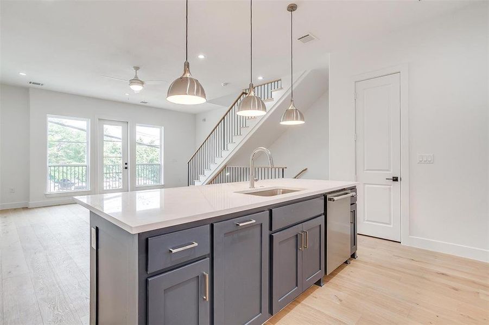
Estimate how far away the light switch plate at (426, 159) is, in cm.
307.4
